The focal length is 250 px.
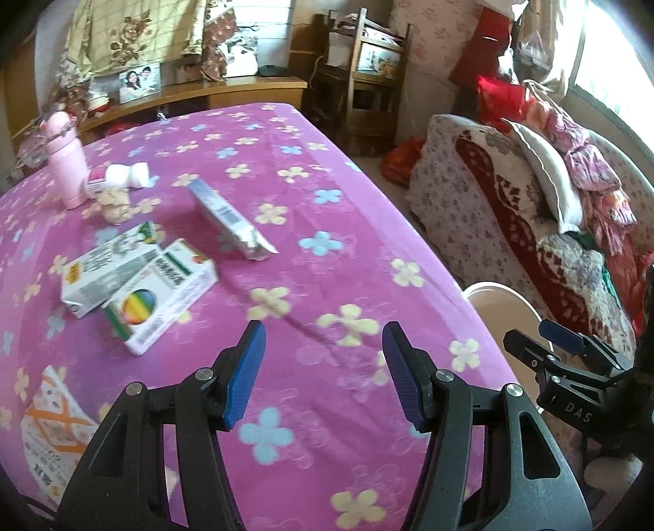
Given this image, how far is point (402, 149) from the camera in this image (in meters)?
1.216

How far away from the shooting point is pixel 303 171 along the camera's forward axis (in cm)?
36.6

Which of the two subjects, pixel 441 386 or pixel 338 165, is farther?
pixel 338 165

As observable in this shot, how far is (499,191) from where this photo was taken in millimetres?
588

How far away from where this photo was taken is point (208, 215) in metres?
0.246

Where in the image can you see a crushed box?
(229, 221)

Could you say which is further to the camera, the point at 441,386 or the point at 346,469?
the point at 346,469

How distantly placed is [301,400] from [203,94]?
1.400m

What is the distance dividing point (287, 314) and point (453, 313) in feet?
0.554

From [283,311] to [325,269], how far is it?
0.063 metres

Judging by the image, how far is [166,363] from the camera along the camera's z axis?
0.163m

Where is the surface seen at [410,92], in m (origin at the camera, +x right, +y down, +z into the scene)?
(0.527, -1.067, 1.201)

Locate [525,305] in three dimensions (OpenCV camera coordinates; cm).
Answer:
(39.6, 7.6, 37.3)

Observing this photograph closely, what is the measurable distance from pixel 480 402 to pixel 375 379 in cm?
12.8

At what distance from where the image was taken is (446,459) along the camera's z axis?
42mm

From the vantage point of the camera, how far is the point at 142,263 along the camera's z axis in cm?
18.8

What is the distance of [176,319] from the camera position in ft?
0.620

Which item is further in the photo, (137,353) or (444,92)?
(444,92)
